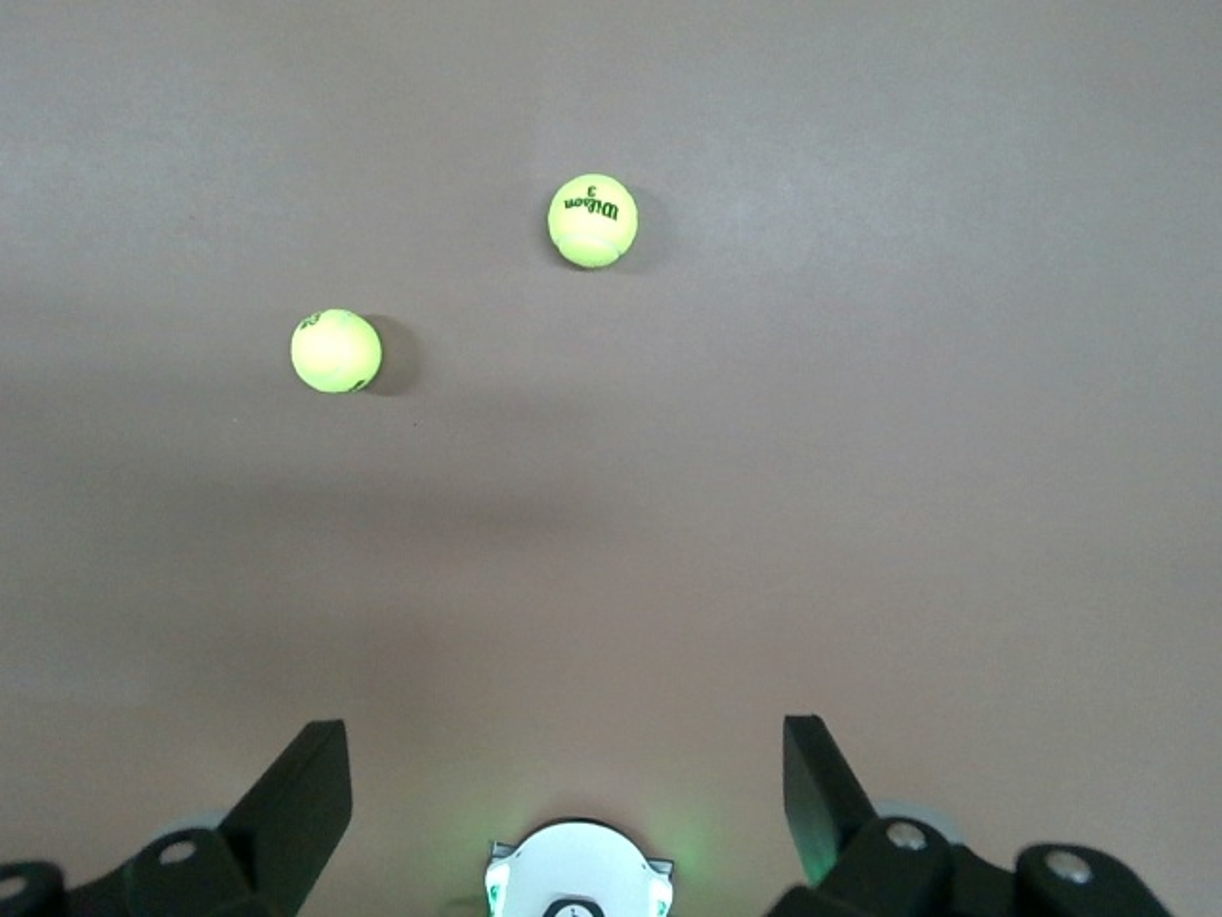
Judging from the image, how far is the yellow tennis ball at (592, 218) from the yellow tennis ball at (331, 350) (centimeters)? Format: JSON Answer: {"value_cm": 22.3}
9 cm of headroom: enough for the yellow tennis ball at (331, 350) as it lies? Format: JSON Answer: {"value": true}
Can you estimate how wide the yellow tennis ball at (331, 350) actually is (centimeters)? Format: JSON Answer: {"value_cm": 6.7}
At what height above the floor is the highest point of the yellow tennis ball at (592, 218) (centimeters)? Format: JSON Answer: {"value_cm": 5.8}
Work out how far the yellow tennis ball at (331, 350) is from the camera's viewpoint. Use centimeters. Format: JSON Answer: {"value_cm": 56.5}
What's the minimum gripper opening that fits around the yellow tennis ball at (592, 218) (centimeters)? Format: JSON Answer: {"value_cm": 6.6}
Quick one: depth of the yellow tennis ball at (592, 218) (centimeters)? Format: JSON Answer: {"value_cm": 54.3}
